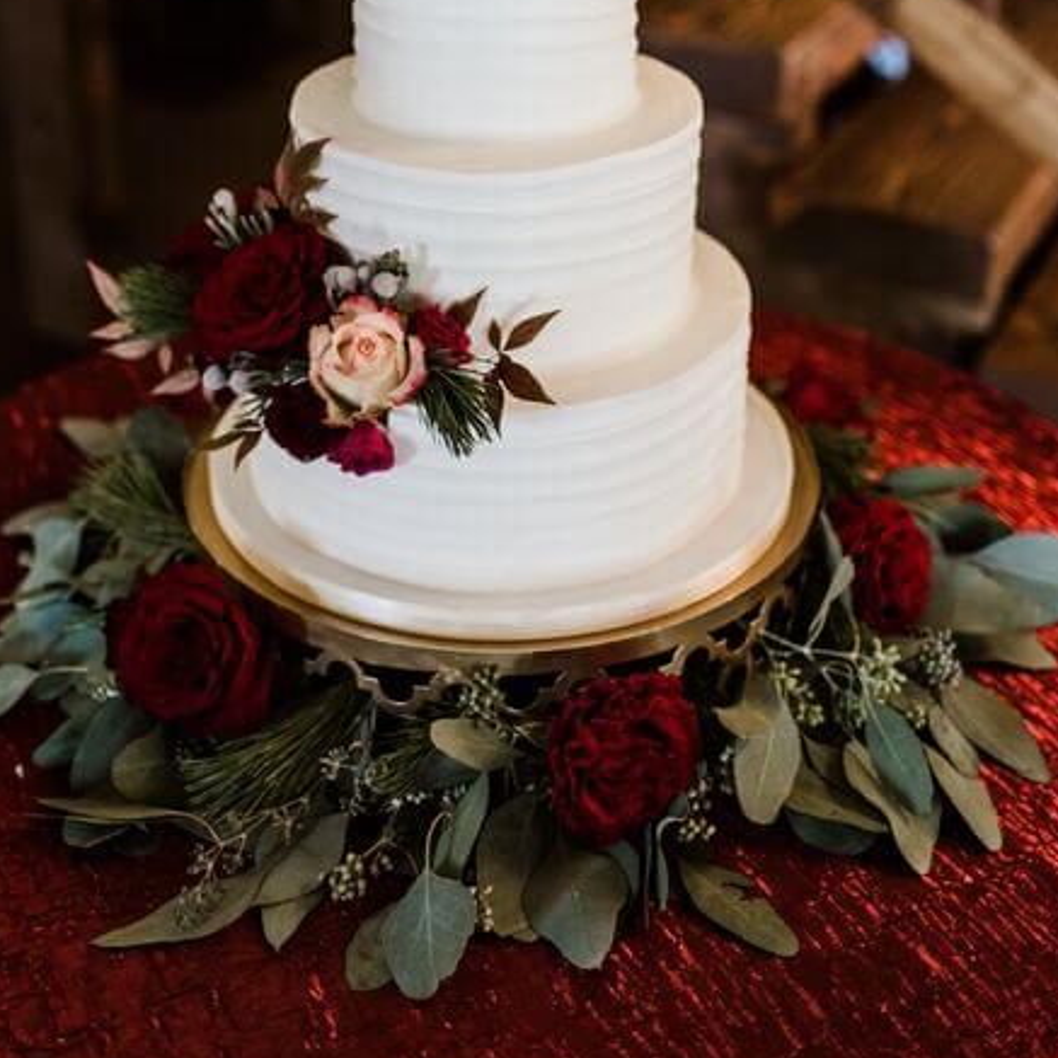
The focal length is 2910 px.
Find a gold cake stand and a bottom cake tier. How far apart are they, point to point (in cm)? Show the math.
Gold cake stand: at (524, 652), depth ≈ 147.0 cm
Bottom cake tier: at (536, 499), depth ≈ 148.0 cm
Difference in the image plane ≈ 7.7 cm
Depth difference = 148.0 - 147.0 = 1.0 cm
Total distance = sqrt(difference in the image plane^2 + depth difference^2) = sqrt(7.7^2 + 1.0^2) = 7.8 cm
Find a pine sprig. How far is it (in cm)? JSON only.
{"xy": [272, 759], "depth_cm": 147.2}
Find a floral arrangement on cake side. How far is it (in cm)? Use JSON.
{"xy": [308, 330], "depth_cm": 144.2}
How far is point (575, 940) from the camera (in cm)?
138.6
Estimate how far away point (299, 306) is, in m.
1.428
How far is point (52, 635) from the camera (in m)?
1.586
